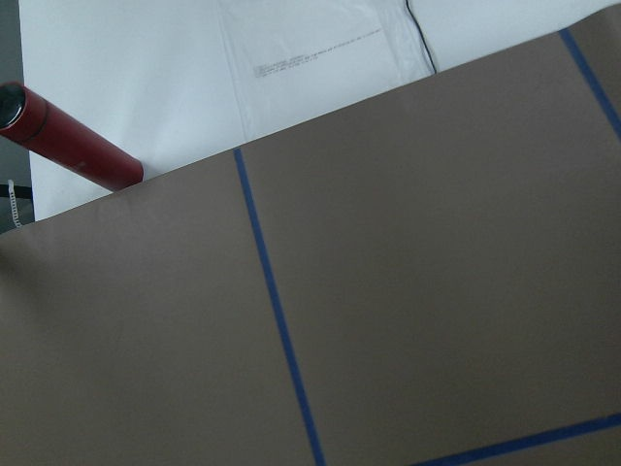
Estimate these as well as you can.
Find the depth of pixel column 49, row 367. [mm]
Pixel column 49, row 367 sits about 547 mm away.
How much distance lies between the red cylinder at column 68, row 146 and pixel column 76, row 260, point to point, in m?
0.145 m or so.
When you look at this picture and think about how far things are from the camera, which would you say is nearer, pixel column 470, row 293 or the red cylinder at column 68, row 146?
The closer one is pixel column 470, row 293.
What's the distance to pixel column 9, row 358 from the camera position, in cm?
Maybe 56.2 cm.
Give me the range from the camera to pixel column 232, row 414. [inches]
It's about 19.0 in away.
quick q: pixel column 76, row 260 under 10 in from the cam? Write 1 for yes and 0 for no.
0
